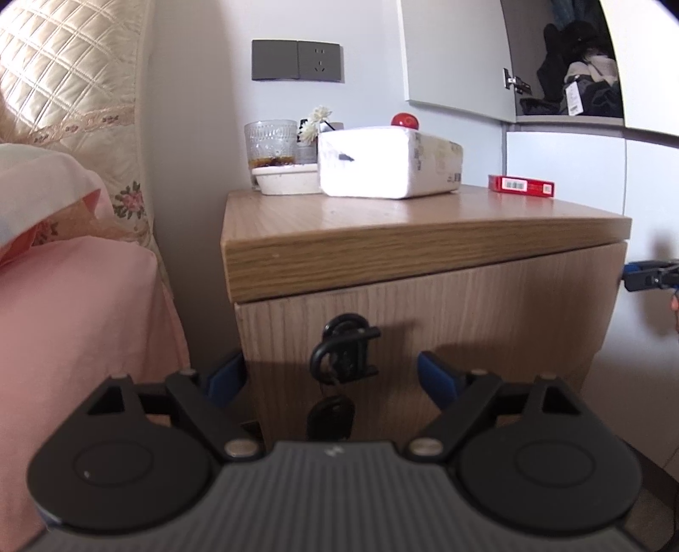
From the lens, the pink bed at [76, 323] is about 15.1 cm away.
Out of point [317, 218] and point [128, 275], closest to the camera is point [317, 218].
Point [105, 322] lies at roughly 18.1 cm from the camera.
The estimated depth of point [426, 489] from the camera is 4.7 cm.
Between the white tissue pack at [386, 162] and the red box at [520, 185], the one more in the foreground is the white tissue pack.
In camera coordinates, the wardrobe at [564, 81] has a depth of 59.0 cm.
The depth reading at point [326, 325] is 14.7 cm.
